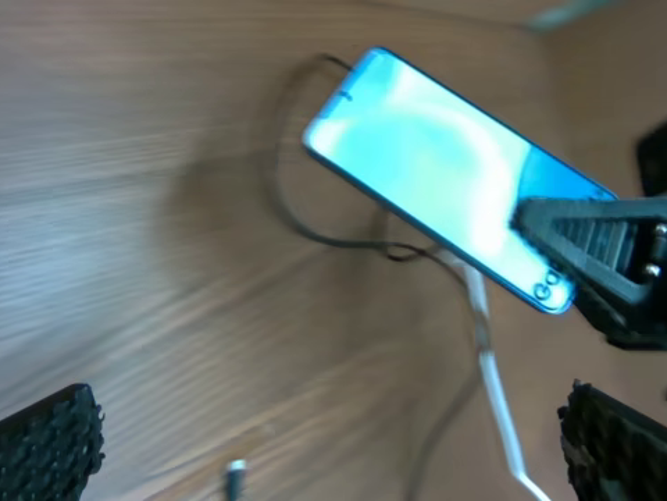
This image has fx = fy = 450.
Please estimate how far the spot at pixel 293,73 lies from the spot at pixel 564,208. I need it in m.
About 0.31m
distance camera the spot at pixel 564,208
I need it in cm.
About 23cm
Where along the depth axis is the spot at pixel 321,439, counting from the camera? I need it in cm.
About 42cm
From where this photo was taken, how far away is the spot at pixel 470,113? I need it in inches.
About 10in
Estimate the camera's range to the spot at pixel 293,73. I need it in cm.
About 45cm
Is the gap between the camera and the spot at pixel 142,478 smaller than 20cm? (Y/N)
N
